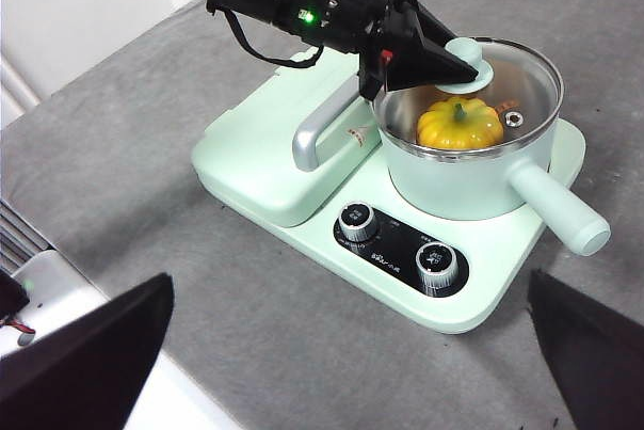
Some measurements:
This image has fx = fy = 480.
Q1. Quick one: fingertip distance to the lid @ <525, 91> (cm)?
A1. approx. 35.2 cm

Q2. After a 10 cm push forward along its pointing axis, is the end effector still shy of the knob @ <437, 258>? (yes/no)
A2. yes

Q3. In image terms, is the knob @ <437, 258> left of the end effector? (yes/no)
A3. no

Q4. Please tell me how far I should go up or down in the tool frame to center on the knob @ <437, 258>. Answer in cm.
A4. 13.7 cm down

